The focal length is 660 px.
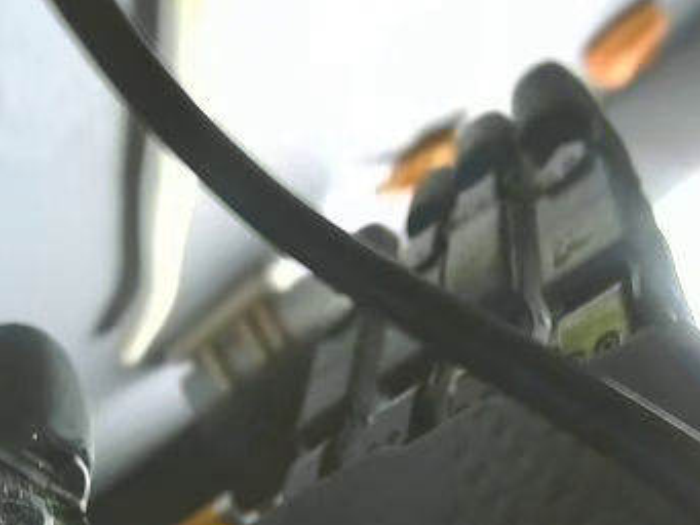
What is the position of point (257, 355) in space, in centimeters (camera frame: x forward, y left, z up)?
(48.7, 6.8, -6.9)

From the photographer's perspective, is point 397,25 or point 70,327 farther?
point 70,327

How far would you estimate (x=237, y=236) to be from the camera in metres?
0.408

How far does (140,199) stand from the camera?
32.2 centimetres

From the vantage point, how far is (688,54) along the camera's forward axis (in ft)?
1.601

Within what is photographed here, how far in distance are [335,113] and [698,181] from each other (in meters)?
0.301

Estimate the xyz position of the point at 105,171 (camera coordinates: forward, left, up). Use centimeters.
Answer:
(29.3, 10.6, 3.9)

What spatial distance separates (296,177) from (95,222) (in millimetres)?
112

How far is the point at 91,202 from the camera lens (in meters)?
0.307

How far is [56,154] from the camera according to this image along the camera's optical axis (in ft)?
0.884

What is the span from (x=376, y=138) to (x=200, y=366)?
0.766 ft

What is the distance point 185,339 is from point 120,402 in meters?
0.118

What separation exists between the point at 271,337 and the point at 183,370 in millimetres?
83

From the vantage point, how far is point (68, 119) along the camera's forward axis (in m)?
0.256

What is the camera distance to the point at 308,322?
18.59 inches

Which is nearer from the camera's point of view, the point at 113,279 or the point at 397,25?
the point at 397,25

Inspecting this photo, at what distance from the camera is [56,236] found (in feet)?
1.041

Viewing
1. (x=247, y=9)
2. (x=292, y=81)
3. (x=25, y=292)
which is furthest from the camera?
(x=25, y=292)

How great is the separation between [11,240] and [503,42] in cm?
26.5

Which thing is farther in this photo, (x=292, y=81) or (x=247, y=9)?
(x=292, y=81)

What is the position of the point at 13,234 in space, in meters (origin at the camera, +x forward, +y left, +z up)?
(0.299, 0.151, 0.012)

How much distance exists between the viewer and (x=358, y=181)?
42.1 cm

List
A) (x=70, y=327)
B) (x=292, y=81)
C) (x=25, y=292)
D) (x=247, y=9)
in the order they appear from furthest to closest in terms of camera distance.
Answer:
(x=70, y=327) > (x=25, y=292) > (x=292, y=81) > (x=247, y=9)
